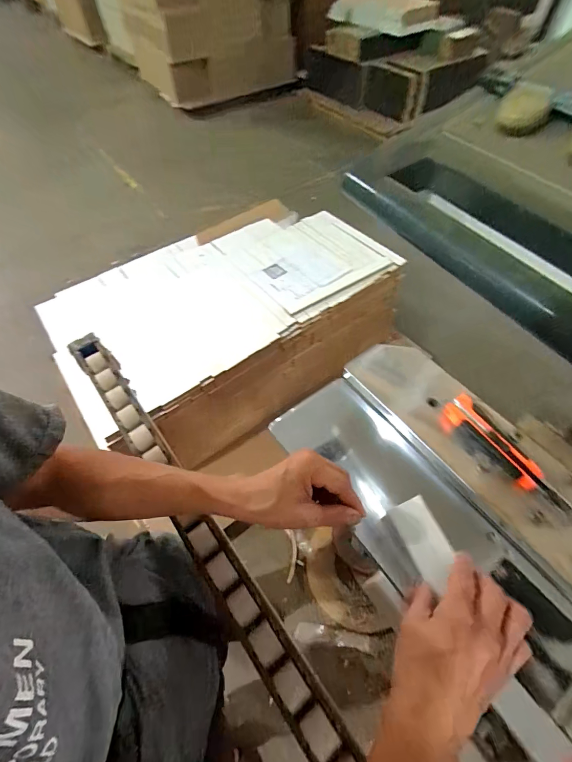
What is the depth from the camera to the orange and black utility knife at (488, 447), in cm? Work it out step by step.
Edges: (446, 403), (533, 491)
Physical span parallel to the image plane ≈ 15.0 cm
Apparent span = √((533 − 446)² + (491 − 403)²) = 124 px
Focal length ≈ 350 px
Depth = focal length × physical span / apparent span = 350 × 15.0 / 124 = 42.3 cm
